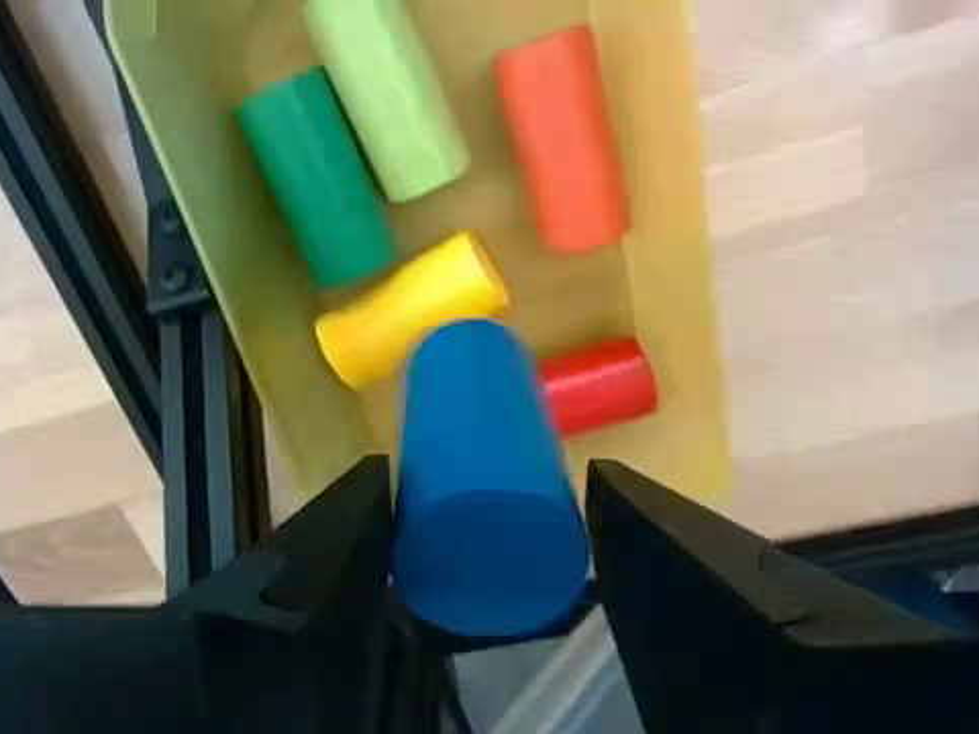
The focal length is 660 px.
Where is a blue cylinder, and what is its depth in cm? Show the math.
Position in the image: (490, 549)
Endpoints: (398, 478), (568, 478)
Apparent size = 568 - 398 = 170 px
Real size ~ 2.5 cm
Distance from the camera = focal length * real size / apparent size = 660 * 2.5 / 170 = 9.7 cm
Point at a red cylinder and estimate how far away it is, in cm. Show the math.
Position in the image: (598, 378)
Endpoints: (587, 350), (610, 422)
Apparent size = sqrt((610 - 587)**2 + (422 - 350)**2) = 76 px
Real size ~ 2.6 cm
Distance from the camera = focal length * real size / apparent size = 660 * 2.6 / 76 = 22.6 cm
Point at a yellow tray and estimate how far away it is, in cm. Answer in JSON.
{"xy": [204, 49], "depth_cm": 19.2}
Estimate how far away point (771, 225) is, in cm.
22.6
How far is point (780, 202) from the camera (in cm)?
22.3
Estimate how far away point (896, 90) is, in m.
0.205
